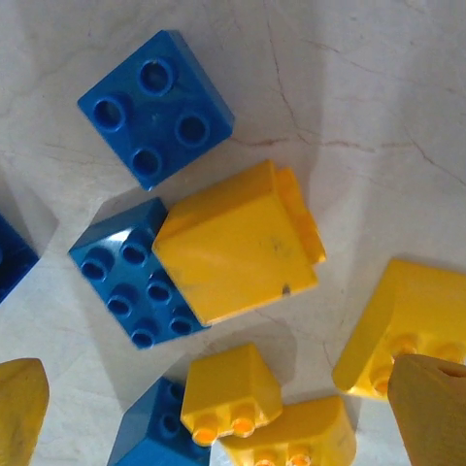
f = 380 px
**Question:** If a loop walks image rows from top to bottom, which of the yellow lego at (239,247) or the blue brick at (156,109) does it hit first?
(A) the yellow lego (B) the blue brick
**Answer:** (B)

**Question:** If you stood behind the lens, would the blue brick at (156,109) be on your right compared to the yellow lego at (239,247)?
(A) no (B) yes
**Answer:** (A)

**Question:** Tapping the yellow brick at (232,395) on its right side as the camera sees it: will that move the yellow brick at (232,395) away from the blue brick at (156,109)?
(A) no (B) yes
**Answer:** (A)

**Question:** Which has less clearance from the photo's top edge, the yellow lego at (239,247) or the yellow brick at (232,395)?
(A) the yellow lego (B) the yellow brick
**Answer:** (A)

